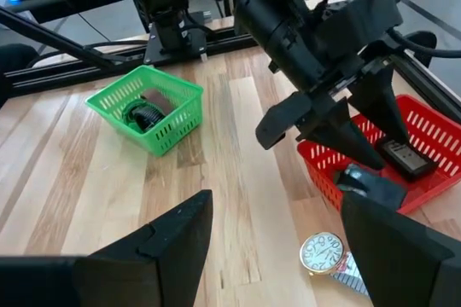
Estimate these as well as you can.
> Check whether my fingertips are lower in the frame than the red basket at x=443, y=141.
yes
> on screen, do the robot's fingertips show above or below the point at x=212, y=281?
above
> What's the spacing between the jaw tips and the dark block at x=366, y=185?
20.0 centimetres
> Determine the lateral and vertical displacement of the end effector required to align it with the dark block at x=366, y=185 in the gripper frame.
right by 10.5 centimetres, then down by 7.2 centimetres
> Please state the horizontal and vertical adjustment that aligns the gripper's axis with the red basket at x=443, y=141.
right by 19.5 centimetres, then down by 3.5 centimetres
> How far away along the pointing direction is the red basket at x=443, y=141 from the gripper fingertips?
18.5 centimetres
